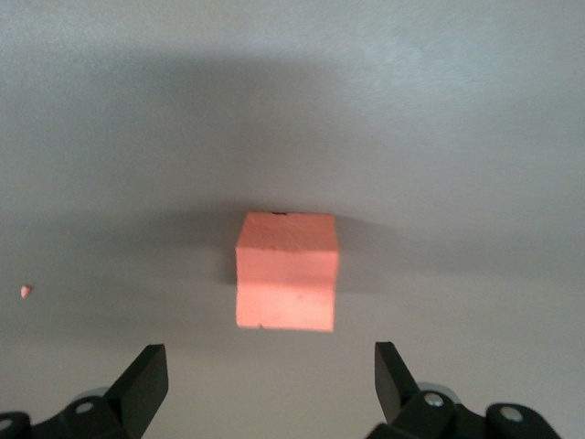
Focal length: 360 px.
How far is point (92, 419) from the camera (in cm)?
9.8
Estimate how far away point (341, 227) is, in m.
0.272
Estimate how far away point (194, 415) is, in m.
0.361
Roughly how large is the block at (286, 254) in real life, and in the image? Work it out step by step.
Physical size: about 8.3 cm
Edge pixels: (284, 329), (288, 214)
Apparent size = sqrt((288 - 284)^2 + (329 - 214)^2) = 115 px
